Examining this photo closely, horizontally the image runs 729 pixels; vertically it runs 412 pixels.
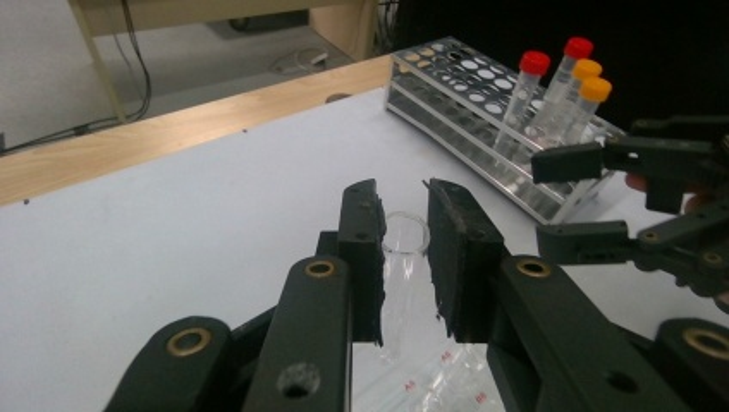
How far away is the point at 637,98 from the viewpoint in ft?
2.613

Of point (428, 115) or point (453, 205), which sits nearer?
point (453, 205)

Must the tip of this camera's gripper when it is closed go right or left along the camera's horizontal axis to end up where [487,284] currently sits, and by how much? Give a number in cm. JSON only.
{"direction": "right", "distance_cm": 1.7}

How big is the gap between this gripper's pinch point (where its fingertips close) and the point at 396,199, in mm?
251

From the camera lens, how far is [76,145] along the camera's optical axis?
1.305ft

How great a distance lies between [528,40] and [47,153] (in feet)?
3.610

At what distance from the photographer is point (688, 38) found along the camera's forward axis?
2.258ft

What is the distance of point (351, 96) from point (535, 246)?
287 millimetres

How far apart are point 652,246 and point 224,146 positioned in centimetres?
36.4

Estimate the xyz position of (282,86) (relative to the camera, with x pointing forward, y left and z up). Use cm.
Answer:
(52.0, 11.4, 16.7)

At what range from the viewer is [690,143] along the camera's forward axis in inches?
7.80

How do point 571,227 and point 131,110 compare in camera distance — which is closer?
point 571,227

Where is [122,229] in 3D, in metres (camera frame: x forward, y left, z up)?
(0.307, 0.200, -0.019)

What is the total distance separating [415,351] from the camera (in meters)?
0.263

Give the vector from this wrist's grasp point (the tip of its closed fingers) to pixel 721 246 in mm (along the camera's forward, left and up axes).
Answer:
(50, -148, -10)

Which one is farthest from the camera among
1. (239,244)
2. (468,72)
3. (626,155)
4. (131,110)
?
(131,110)

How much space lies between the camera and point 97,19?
3.899 ft

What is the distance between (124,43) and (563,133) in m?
2.173

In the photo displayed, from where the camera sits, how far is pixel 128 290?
0.887ft

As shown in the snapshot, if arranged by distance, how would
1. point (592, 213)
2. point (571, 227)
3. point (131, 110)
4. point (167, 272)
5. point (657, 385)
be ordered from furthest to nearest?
point (131, 110) > point (592, 213) > point (167, 272) > point (571, 227) > point (657, 385)

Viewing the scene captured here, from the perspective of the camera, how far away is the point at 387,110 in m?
0.469

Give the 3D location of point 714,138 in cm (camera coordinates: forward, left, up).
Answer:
(20.0, -18.9, 3.7)

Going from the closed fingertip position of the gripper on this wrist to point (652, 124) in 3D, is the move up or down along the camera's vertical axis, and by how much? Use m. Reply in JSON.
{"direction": "up", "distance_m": 0.057}

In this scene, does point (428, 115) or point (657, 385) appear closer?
point (657, 385)

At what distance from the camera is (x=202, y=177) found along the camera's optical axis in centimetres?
35.6

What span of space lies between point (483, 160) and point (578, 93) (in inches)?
4.06

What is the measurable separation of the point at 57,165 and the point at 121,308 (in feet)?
0.695
